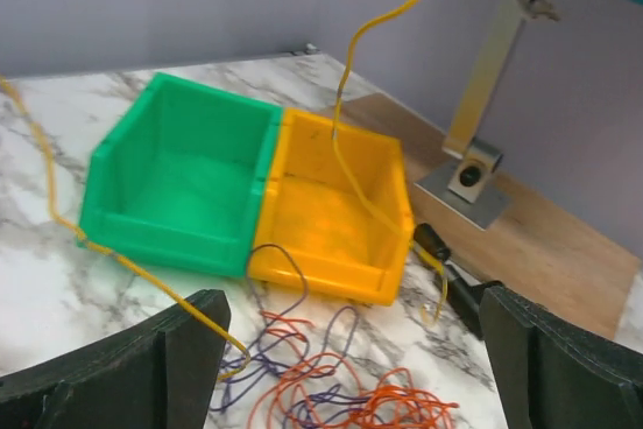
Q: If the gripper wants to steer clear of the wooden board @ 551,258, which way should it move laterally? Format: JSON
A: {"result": "left"}
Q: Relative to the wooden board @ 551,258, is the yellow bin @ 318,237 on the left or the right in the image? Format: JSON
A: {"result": "left"}
